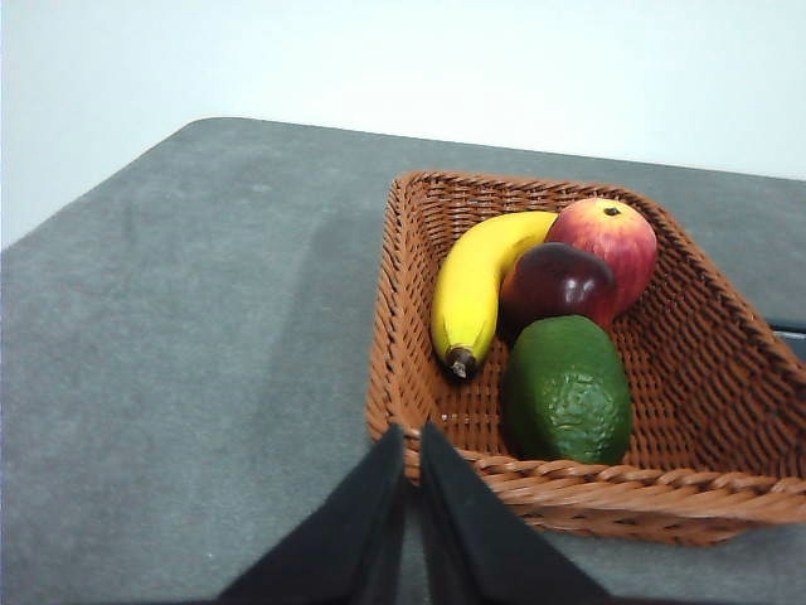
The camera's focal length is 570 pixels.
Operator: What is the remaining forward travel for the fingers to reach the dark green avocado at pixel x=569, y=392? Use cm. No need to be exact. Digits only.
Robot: 11
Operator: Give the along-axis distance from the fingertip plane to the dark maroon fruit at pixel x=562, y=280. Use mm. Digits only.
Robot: 182
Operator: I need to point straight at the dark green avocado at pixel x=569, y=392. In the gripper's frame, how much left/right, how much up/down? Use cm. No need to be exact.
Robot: right 6, down 5
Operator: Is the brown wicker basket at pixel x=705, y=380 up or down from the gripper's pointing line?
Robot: down
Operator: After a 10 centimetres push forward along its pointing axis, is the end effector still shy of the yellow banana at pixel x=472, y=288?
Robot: Yes
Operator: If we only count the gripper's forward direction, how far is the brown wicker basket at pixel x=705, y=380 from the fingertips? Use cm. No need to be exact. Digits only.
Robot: 16
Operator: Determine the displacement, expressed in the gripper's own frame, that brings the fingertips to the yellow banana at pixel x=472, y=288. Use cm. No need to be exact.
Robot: right 3, down 3, forward 20
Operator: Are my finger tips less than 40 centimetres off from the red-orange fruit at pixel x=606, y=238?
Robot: Yes
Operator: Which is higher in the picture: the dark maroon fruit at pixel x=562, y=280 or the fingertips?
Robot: The dark maroon fruit at pixel x=562, y=280
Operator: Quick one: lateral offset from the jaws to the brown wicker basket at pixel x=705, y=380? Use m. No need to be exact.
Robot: right 0.15
